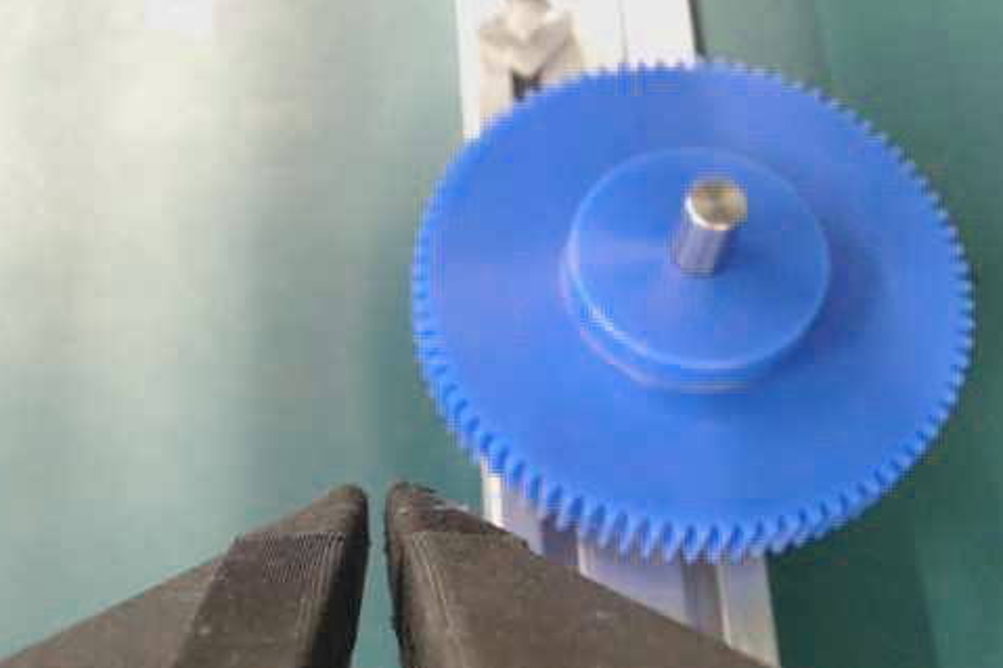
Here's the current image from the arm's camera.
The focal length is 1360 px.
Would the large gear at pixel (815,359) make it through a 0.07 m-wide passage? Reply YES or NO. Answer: NO.
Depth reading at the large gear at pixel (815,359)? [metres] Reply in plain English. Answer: In this image, the depth of the large gear at pixel (815,359) is roughly 0.285 m.
